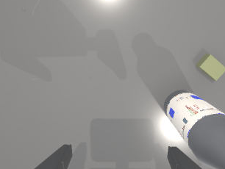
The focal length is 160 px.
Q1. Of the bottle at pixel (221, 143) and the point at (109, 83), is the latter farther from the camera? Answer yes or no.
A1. yes

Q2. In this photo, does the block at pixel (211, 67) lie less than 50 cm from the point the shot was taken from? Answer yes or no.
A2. yes

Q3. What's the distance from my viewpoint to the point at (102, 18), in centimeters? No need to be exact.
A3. 23 cm

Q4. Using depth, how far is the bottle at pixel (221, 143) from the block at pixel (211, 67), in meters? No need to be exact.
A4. 0.13 m

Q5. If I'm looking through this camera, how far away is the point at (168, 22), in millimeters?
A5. 228 mm

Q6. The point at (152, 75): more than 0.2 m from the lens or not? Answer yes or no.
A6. yes

